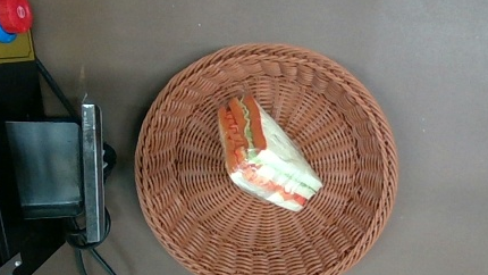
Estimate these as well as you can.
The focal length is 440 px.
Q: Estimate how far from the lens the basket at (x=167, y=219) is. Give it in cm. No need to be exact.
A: 52 cm.
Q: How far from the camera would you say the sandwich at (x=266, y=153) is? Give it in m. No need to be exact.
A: 0.40 m.
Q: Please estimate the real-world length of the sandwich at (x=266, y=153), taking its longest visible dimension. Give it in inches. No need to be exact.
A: 6 in.
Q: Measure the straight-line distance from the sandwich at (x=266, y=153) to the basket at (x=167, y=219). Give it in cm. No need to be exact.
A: 19 cm.
